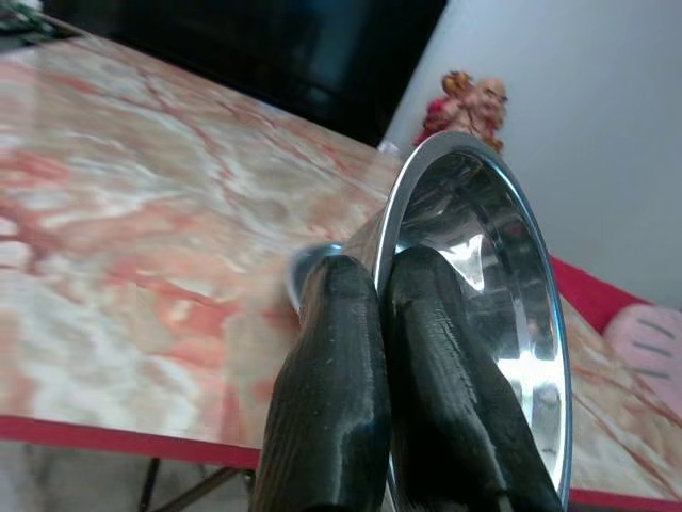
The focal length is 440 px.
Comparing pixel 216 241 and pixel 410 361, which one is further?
pixel 216 241

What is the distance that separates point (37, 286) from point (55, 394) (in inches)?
3.29

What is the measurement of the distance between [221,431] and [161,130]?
1.491 ft

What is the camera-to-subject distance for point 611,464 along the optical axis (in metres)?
0.36

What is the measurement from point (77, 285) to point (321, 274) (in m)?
0.25

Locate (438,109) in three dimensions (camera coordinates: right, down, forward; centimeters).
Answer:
(30.4, -47.1, 138.0)

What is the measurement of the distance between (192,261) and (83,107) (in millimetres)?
321

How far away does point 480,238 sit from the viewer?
19.2 cm

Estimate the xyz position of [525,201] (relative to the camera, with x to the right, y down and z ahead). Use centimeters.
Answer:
(7.8, -2.3, 18.3)

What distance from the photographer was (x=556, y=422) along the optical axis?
182 mm

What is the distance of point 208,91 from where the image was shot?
840 mm

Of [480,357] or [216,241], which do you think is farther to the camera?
[216,241]

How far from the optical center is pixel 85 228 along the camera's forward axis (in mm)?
323

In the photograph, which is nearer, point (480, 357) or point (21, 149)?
point (480, 357)

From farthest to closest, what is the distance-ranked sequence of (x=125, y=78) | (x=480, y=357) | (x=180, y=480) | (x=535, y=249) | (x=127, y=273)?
(x=180, y=480) > (x=125, y=78) > (x=127, y=273) > (x=535, y=249) > (x=480, y=357)

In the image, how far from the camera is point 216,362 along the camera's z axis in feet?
0.88

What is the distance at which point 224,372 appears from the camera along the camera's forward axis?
10.33 inches

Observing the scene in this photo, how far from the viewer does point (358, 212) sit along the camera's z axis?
0.61 meters

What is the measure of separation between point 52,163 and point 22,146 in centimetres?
3.3

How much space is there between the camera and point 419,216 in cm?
16.9

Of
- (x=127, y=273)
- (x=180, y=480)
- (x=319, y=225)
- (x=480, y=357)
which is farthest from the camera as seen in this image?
(x=180, y=480)

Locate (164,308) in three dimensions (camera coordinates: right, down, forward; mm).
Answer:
(-122, 37, 287)

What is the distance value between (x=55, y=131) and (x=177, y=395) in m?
0.35
